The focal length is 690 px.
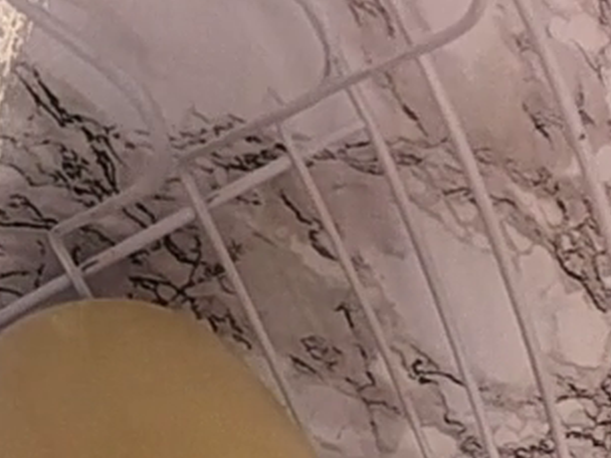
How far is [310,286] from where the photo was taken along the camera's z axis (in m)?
0.199

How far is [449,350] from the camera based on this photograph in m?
0.219

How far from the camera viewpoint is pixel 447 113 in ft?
0.715

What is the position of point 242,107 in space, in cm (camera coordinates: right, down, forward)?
(-1.7, -3.4, 19.0)

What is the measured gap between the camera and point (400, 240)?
211mm

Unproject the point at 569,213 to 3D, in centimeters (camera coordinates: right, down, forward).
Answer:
(9.6, -0.7, 24.1)

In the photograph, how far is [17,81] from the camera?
16.6cm

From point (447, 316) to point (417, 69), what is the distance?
0.255 ft

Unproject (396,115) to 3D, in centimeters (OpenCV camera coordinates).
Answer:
(2.8, -3.5, 21.0)

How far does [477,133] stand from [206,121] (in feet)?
0.298

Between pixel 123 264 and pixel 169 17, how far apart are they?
0.069m

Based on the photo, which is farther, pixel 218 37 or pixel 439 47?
pixel 439 47

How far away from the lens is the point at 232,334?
0.190 metres

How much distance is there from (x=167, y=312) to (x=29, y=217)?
4.4cm

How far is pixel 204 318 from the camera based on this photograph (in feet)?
0.612

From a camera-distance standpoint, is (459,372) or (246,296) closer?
(246,296)

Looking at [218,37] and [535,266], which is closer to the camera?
[218,37]

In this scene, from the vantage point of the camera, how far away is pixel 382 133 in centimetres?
20.8

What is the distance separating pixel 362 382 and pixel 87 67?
121 millimetres

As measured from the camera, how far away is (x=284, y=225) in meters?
0.196

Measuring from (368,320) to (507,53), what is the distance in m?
0.103

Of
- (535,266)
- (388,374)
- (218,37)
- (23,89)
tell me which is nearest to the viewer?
(23,89)

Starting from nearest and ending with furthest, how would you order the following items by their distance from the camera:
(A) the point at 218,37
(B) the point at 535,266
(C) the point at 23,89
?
1. (C) the point at 23,89
2. (A) the point at 218,37
3. (B) the point at 535,266
